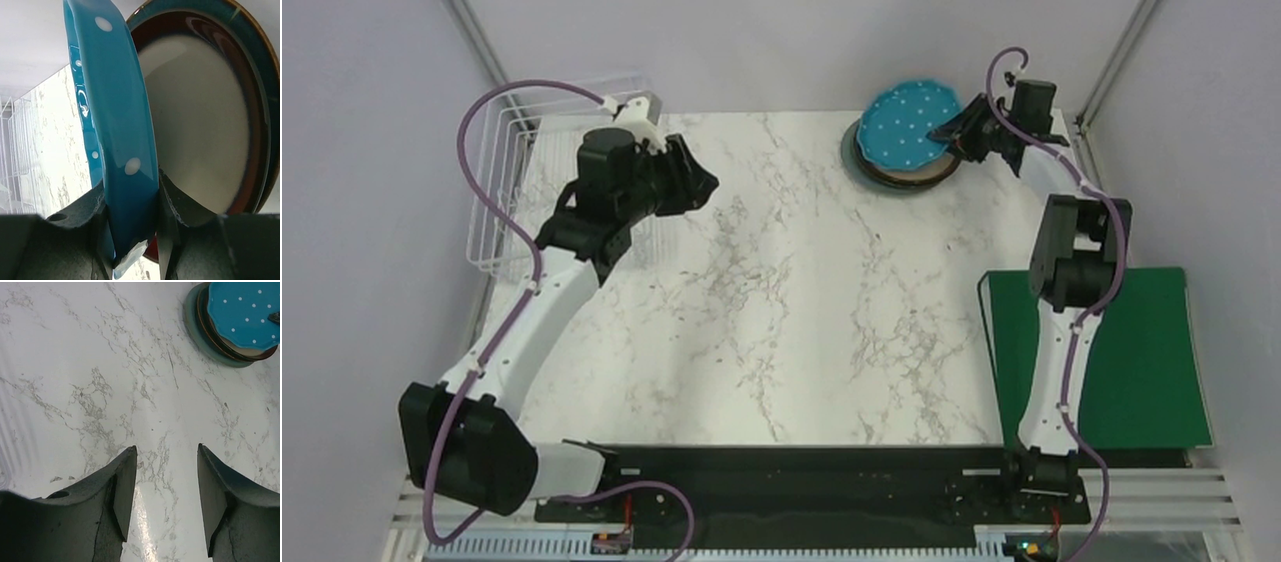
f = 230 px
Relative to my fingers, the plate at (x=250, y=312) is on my right.
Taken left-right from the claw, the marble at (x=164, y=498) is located 0.006 metres left.
